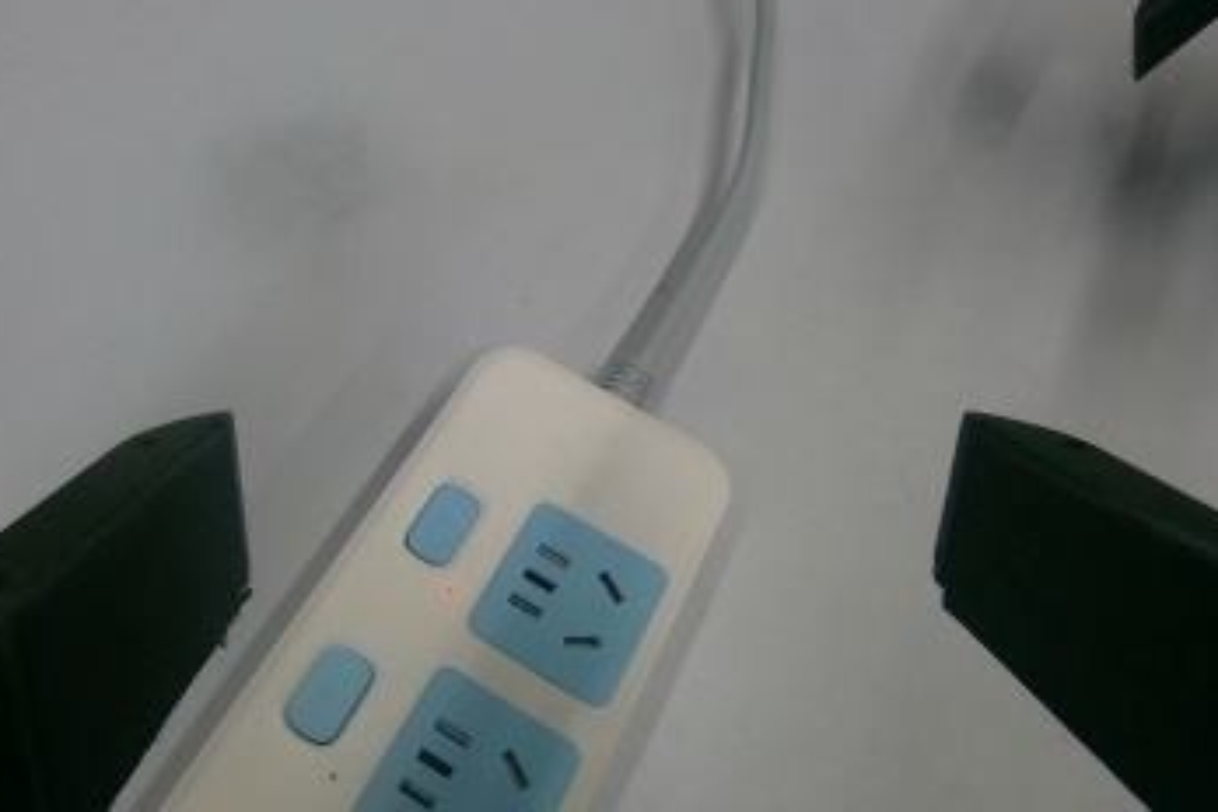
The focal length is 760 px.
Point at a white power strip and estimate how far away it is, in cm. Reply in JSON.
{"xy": [442, 698], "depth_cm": 15.5}
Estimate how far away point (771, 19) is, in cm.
29.9
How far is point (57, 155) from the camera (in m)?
0.243
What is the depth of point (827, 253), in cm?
25.4
